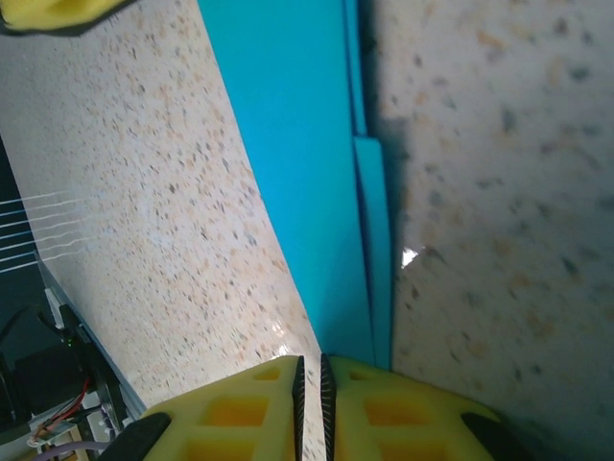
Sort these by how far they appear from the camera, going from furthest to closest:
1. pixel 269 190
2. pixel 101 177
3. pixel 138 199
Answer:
pixel 101 177, pixel 138 199, pixel 269 190

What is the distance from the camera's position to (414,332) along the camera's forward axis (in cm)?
7.2

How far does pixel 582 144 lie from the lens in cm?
4.5

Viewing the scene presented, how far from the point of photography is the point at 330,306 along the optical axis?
85 mm

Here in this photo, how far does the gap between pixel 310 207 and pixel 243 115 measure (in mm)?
29

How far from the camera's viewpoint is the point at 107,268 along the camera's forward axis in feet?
0.835

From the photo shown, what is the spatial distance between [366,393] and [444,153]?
0.147 ft

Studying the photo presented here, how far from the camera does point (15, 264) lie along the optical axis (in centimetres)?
62.0

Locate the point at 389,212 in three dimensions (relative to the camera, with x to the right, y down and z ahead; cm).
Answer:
(1.5, -0.4, 6.9)

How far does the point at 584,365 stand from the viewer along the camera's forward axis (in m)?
0.052

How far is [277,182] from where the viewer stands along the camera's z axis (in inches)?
3.41

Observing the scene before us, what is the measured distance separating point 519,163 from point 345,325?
0.048 metres

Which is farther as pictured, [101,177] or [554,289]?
[101,177]

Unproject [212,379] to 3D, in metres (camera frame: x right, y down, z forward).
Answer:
(-0.042, 0.063, 0.163)

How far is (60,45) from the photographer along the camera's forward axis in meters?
0.193

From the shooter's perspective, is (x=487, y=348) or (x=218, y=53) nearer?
(x=487, y=348)
